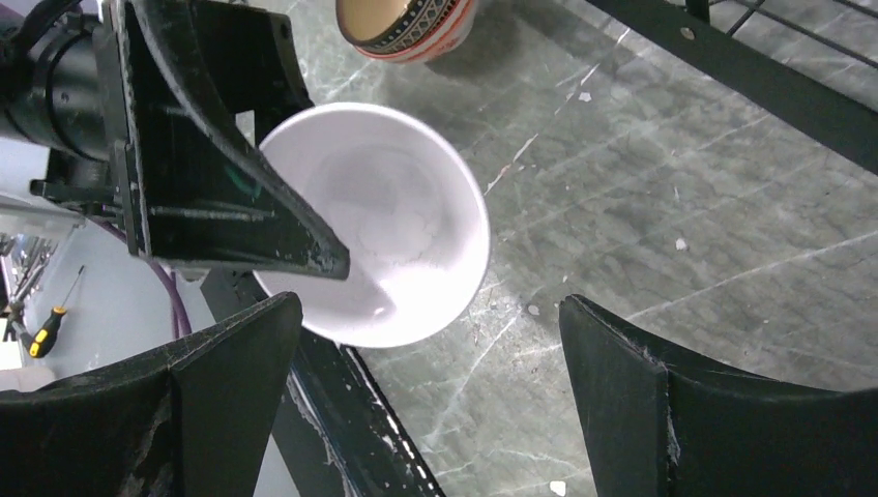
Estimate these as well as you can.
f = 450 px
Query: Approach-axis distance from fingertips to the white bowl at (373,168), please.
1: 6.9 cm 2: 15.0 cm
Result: 1: 6.9 cm
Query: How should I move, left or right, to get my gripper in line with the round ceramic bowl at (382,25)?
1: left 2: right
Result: 1: left
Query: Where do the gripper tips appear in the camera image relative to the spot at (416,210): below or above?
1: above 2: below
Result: 2: below
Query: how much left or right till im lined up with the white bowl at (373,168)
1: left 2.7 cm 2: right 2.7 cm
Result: 1: left 2.7 cm
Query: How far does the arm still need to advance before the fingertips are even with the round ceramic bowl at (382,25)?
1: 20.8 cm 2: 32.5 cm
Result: 1: 20.8 cm
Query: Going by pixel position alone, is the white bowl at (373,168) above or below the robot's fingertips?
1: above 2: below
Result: 1: above
